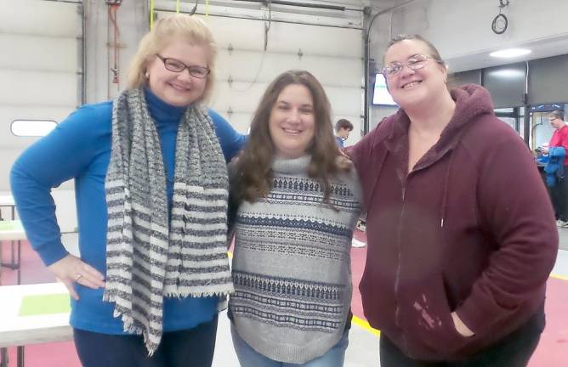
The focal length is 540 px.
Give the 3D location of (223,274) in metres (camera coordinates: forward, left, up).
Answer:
(1.69, 0.19, -0.29)

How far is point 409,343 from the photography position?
1618 mm

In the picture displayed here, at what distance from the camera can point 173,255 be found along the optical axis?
1.59 m

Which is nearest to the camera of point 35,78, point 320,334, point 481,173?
point 481,173

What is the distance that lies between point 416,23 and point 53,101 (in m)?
6.42

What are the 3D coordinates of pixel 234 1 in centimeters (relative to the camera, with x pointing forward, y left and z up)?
(927, 86, 315)

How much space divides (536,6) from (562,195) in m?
2.98

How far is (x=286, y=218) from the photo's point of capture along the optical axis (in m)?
1.77

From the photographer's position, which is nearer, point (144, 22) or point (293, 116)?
point (293, 116)

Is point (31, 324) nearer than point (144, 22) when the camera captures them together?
Yes

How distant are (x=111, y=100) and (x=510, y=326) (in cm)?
135

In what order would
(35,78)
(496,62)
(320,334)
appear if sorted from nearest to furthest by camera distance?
(320,334) < (35,78) < (496,62)

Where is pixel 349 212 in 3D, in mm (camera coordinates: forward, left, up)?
(1829, -224, -100)

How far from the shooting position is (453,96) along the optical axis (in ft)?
5.47

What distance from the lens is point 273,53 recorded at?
9406 millimetres

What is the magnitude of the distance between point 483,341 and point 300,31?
28.5 ft

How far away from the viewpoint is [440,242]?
1494mm

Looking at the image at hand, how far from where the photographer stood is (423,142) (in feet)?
5.37

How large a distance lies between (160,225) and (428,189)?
0.78 m

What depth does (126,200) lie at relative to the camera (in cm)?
150

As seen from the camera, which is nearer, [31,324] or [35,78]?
[31,324]

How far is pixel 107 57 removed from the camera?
8500 millimetres

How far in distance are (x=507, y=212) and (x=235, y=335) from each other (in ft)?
3.31
